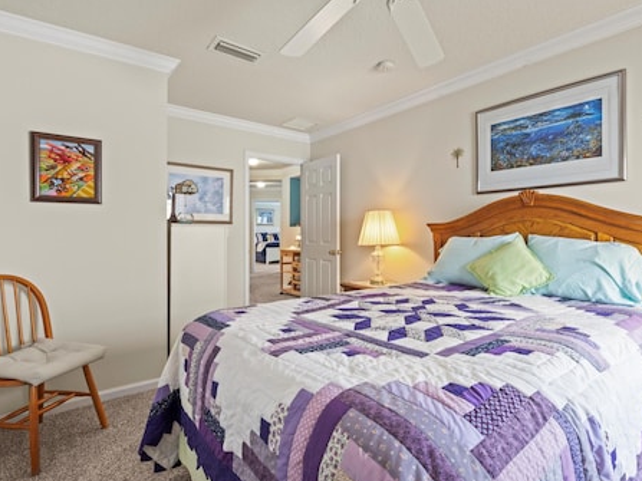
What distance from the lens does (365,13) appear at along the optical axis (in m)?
2.23

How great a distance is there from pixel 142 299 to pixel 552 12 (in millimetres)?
3301

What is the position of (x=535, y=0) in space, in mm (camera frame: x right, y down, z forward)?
(1194, -1333, 2023)

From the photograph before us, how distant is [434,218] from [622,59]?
1.70 metres

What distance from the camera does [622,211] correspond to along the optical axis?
2.15 meters

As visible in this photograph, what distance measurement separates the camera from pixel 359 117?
4122 millimetres

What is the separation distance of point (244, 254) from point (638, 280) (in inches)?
140

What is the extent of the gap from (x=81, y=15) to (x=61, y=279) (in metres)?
1.63

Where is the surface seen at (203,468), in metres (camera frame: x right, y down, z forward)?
(-0.43, 0.86, 1.51)

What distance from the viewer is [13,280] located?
2.45 m

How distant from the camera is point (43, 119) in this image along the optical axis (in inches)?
103

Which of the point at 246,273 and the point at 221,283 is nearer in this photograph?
the point at 221,283

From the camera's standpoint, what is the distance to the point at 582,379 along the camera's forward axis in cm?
107

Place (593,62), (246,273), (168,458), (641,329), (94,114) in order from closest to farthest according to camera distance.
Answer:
1. (641,329)
2. (168,458)
3. (593,62)
4. (94,114)
5. (246,273)

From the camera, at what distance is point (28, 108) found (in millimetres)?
2560

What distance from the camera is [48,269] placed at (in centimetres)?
263

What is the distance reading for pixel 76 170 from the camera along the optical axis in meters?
2.71

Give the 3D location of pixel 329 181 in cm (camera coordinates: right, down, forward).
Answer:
(12, -68, 442)

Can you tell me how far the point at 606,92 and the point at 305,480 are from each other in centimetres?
266

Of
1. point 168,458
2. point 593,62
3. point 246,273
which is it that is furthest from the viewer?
point 246,273

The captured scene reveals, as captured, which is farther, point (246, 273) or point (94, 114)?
point (246, 273)

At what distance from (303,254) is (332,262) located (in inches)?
22.8

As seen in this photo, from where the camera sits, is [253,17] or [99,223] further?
[99,223]
